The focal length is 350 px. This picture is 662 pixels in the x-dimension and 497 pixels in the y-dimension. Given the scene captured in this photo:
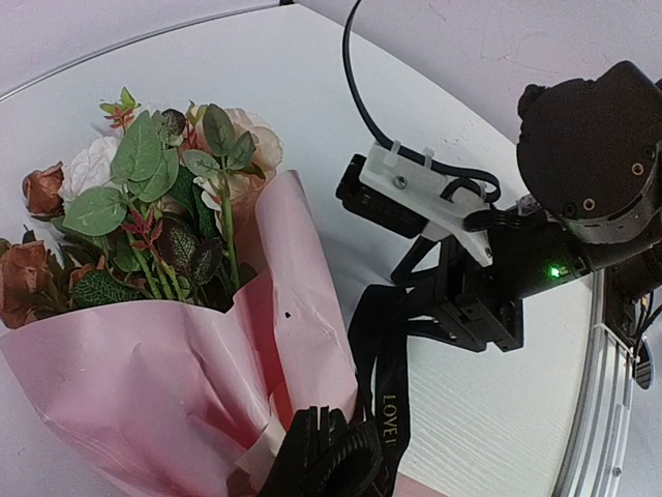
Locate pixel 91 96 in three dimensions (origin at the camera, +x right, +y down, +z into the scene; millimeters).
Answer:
(-256, -161, 311)

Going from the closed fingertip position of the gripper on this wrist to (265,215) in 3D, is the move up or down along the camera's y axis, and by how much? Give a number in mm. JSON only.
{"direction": "up", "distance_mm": 66}

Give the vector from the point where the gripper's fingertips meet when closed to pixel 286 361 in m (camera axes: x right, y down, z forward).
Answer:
(-0.017, 0.004, 0.064)

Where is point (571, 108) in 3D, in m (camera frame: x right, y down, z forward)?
(0.093, -0.050, 0.102)

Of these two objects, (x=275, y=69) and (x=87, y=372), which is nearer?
(x=87, y=372)

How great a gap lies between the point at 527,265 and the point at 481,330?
49 millimetres

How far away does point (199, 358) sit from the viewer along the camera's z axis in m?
0.153

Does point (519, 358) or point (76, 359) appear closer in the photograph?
point (76, 359)

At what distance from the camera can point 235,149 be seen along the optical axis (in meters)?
0.229

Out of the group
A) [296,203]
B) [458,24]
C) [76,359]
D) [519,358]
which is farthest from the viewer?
[458,24]

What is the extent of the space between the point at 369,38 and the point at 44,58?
557 millimetres

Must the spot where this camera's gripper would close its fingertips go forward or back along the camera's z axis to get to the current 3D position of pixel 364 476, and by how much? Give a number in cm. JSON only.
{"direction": "back", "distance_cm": 3.4}

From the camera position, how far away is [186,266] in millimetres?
194

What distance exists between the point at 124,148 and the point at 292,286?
14.4cm

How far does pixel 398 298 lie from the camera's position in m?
0.266

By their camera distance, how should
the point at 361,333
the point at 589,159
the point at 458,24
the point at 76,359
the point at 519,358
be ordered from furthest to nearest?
the point at 458,24
the point at 519,358
the point at 361,333
the point at 76,359
the point at 589,159

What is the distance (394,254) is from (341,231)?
52 millimetres

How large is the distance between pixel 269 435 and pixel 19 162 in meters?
0.326

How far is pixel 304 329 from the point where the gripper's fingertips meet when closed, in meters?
0.076

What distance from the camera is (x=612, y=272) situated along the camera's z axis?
396mm

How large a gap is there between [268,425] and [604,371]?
1.310 feet

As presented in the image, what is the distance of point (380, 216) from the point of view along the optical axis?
190 mm

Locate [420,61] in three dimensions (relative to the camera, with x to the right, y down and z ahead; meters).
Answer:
(0.180, -0.329, 0.570)

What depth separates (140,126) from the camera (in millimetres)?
207

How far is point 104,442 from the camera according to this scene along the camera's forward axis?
0.140 m

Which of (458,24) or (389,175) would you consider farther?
(458,24)

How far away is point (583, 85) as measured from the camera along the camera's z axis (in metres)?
0.098
